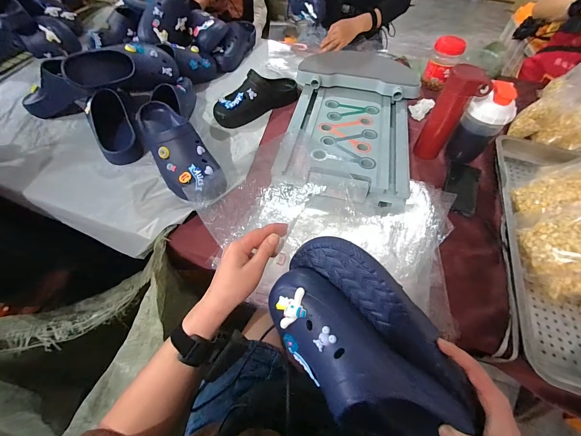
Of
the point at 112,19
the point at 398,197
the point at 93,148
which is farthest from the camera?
the point at 112,19

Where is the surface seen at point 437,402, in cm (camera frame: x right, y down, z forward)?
(16.9, 21.1, 31.7)

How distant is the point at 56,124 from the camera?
2.642 ft

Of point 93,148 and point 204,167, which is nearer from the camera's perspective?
point 204,167

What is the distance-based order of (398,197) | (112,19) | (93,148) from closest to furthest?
(398,197), (93,148), (112,19)

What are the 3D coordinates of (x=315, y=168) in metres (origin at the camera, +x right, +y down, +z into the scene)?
(0.056, -0.108, 0.611)

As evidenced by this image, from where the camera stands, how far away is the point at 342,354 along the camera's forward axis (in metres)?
0.309

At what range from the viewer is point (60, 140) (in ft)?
2.471

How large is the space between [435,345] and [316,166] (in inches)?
15.91

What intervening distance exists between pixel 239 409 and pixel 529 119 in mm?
982

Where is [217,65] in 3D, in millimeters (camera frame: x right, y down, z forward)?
(-250, -523, 946)

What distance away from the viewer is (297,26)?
3.726ft

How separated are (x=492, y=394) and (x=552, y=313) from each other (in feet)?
1.028

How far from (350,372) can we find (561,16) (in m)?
1.383

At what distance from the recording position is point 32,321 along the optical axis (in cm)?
63.9

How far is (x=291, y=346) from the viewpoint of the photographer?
1.221 ft

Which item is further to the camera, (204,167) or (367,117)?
(367,117)

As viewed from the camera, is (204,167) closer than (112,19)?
Yes

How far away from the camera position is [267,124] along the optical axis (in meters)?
0.825

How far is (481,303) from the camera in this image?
1.684ft

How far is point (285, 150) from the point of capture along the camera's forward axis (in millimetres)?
643

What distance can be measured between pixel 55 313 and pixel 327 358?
73.0 centimetres

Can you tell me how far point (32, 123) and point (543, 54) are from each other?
1.840 meters
